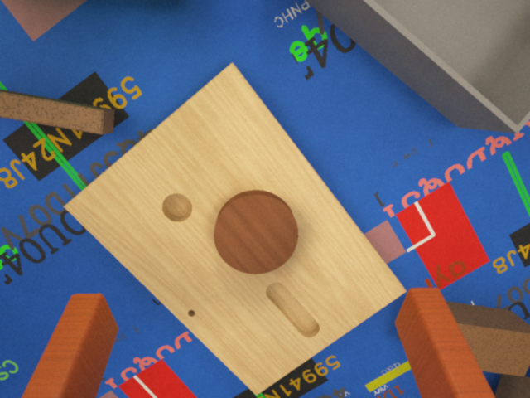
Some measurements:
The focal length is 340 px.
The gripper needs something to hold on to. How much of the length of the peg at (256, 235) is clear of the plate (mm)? 11 millimeters
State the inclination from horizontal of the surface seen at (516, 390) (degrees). 90 deg
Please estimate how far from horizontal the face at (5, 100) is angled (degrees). 0 deg
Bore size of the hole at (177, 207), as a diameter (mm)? 16 millimeters
